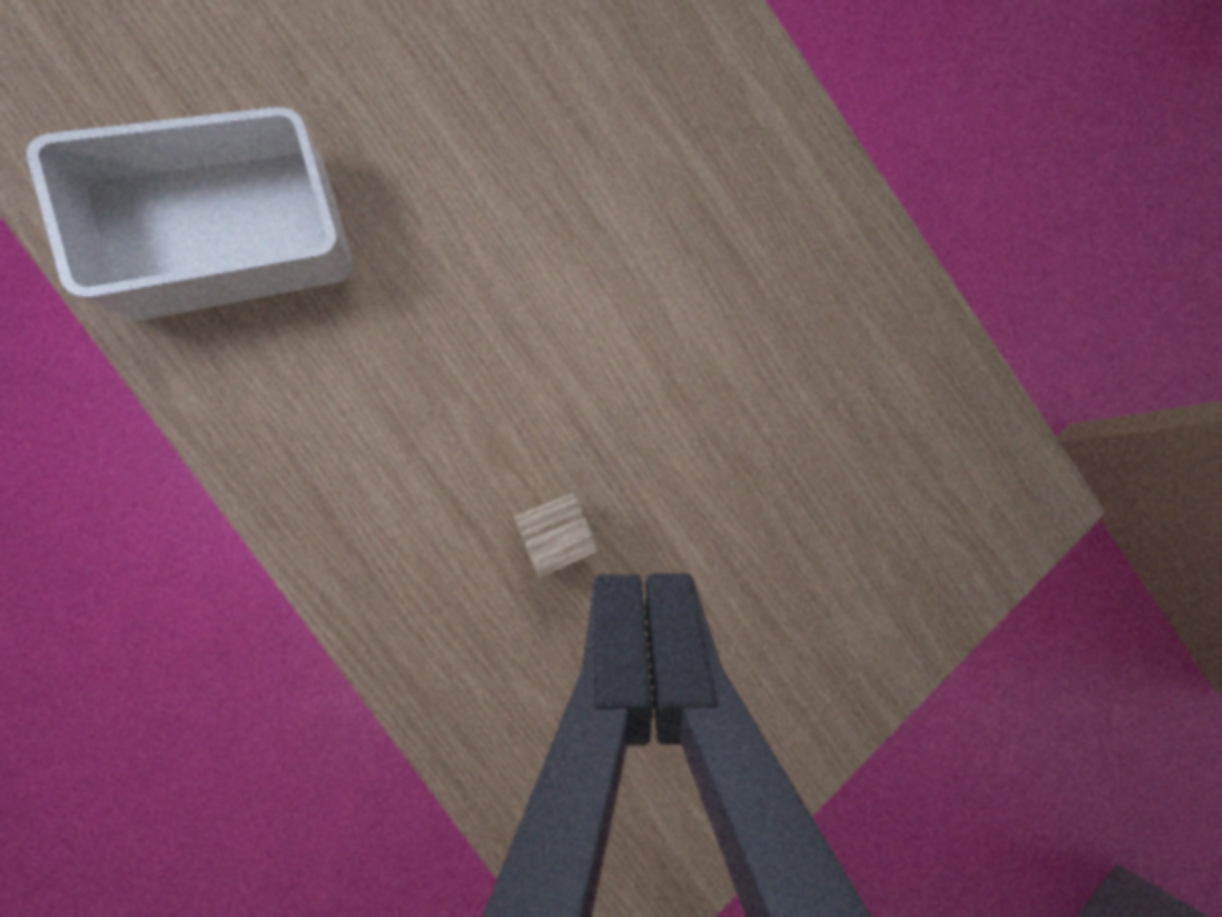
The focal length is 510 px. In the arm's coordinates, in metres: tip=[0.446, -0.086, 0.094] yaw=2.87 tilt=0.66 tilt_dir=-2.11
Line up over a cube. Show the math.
Cube: pixel (556, 535)
Going straight down, the gripper lands at: (560, 542)
Error right in the picture ≈ -0.002 m
Error up in the picture ≈ 0.005 m
Picture right, in the arm's axes = (cos(yaw), sin(yaw)) = (cos(2.87), sin(2.87)) = (-0.963, 0.268)
Picture up, in the arm's axes = (-sin(yaw), cos(yaw)) = (-0.268, -0.963)
Move = error right × picture right + error up × picture up = -0.002 × (-0.963, 0.268) + 0.005 × (-0.268, -0.963) = (0.001, -0.005) m
New position = tip + move = (0.446, -0.086) + (0.001, -0.005) = (0.447, -0.091) m
Length of the move = √(0.001² + (-0.005)²) = 0.005 m
Already lined up (within 0.02 m)? 0.005 < 0.02, so yes
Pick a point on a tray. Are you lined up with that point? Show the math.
Tray: pixel (189, 211)
Going straight down, the gripper lands at: (560, 542)
Error right in the picture ≈ -0.229 m
Error up in the picture ≈ 0.210 m
Picture right, in the arm's axes = (cos(yaw), sin(yaw)) = (cos(2.87), sin(2.87)) = (-0.963, 0.268)
Picture up, in the arm's axes = (-sin(yaw), cos(yaw)) = (-0.268, -0.963)
Move = error right × picture right + error up × picture up = -0.229 × (-0.963, 0.268) + 0.210 × (-0.268, -0.963) = (0.164, -0.264) m
New position = tip + move = (0.446, -0.086) + (0.164, -0.264) = (0.610, -0.350) m
Length of the move = √(0.164² + (-0.264)²) = 0.311 m
Lined up (within 0.02 m)? 0.311 ≥ 0.02, so no
